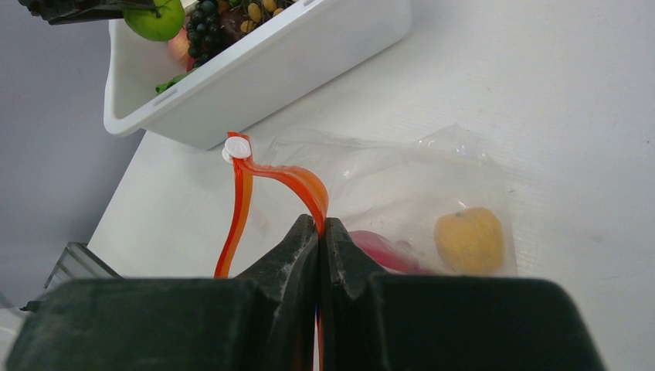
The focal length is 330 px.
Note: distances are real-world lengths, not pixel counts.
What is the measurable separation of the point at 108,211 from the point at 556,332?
71.7 centimetres

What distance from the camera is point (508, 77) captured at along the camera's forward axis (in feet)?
1.19

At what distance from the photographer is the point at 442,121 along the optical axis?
1.251 ft

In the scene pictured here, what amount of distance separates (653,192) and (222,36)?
1.769ft

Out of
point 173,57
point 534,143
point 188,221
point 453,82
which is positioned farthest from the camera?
point 173,57

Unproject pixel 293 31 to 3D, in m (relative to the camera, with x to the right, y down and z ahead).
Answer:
(-0.034, -0.163, 0.355)

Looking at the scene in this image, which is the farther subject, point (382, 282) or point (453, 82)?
point (453, 82)

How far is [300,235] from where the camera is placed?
12.2cm

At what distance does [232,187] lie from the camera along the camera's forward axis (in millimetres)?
491

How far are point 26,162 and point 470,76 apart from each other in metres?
0.68

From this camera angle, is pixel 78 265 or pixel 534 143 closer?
pixel 534 143

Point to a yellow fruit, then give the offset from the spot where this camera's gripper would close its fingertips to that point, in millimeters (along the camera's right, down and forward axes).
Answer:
(466, 239), offset (141, 35, 174)

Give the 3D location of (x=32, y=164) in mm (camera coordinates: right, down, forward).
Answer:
(-480, -33, 542)

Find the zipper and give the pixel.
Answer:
(271, 173)

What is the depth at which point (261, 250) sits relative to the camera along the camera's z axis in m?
0.43

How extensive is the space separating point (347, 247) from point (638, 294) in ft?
0.98

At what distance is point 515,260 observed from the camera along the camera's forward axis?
1.008 ft

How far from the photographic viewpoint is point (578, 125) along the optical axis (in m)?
0.32

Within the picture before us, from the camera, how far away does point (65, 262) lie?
612mm
